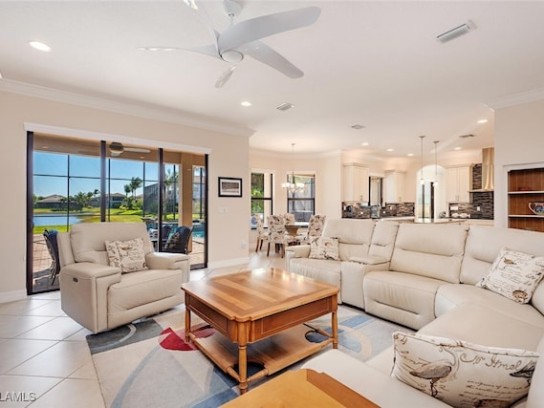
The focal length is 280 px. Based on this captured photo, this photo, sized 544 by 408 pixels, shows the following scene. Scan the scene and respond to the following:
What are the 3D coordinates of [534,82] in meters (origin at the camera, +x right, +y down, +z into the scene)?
(3.36, -1.55, 3.53)

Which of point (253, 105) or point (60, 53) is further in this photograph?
point (253, 105)

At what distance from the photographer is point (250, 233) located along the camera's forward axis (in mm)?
7907

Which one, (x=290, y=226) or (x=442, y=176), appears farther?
(x=442, y=176)

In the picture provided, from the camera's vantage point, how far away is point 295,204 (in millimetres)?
8874

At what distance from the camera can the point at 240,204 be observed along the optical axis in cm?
584

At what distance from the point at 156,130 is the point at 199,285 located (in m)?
3.26

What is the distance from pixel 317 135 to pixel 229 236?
298 centimetres

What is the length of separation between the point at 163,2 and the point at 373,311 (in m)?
3.42

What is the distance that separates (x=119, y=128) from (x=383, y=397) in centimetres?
481

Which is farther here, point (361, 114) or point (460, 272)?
point (361, 114)

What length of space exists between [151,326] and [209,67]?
2852mm

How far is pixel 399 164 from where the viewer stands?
9.90 m

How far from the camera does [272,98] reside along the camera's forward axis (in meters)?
4.13

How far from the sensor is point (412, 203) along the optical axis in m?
9.91

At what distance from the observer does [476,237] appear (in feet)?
9.20

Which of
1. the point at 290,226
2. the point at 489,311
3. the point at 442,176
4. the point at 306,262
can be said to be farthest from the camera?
the point at 442,176

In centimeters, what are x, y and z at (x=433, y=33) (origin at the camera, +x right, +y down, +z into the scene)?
(145, -152, 249)

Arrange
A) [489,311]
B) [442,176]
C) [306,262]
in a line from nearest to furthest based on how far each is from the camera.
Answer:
[489,311], [306,262], [442,176]

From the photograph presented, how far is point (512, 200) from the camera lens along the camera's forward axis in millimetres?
4369

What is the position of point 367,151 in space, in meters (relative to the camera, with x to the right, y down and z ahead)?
(2.84, -1.56, 8.26)

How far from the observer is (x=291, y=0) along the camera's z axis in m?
2.12

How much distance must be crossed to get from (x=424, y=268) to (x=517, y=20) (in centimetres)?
237
